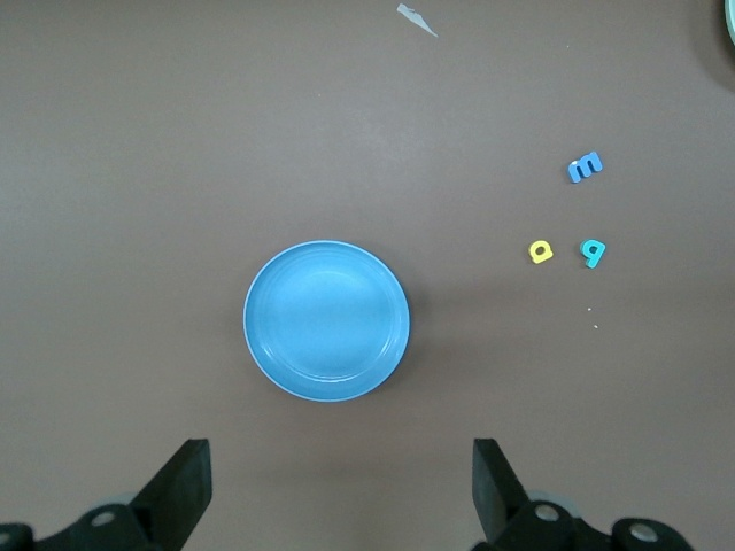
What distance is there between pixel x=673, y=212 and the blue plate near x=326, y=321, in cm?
43.3 cm.

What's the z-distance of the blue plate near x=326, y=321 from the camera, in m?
0.546 m.

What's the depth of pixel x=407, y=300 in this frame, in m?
0.545 m.

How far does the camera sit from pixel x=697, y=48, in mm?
493 mm.

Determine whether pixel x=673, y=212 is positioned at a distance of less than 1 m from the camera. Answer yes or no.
Yes.

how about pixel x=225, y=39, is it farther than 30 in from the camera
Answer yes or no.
No.

